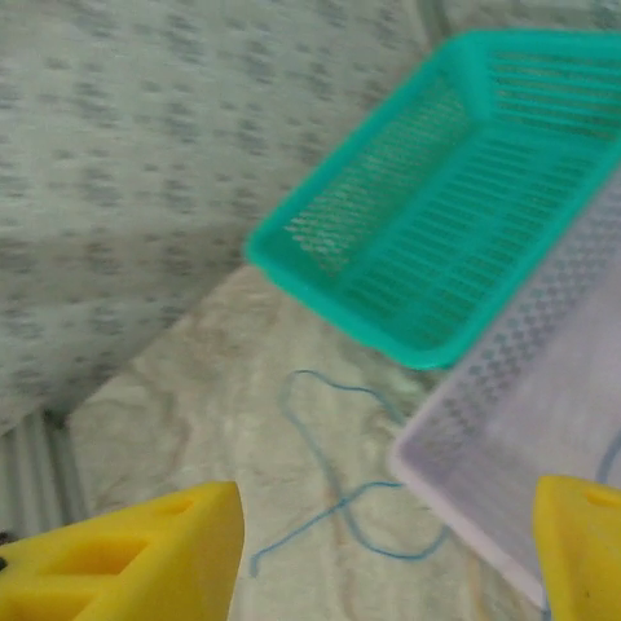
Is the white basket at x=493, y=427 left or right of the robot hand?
Right, that's it.
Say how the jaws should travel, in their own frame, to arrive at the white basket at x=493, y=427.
You'd move 0.085 meters right, 0.174 meters down and 0.242 meters forward.
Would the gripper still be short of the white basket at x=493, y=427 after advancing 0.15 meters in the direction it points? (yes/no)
Yes.
